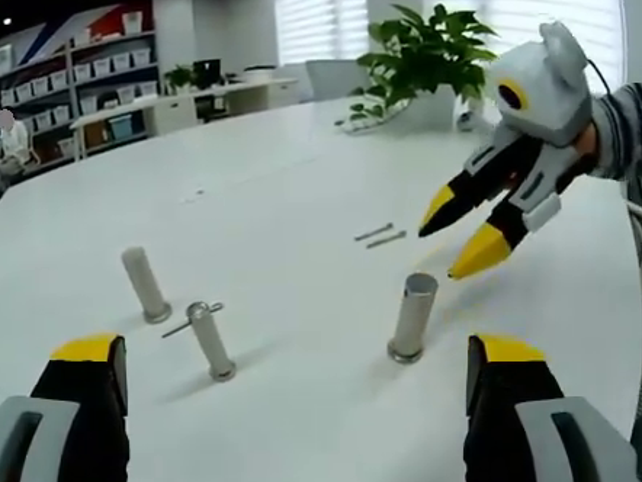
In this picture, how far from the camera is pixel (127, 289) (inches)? 10.1 in from the camera.
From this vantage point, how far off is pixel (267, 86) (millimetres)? Depth: 2779 mm.
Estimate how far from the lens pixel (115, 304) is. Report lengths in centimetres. 23.8 cm.
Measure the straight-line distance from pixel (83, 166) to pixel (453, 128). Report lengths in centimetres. Approximately 106.4 cm.
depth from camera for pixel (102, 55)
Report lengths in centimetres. Close to 318.9 cm.
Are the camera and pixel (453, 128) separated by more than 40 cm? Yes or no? yes
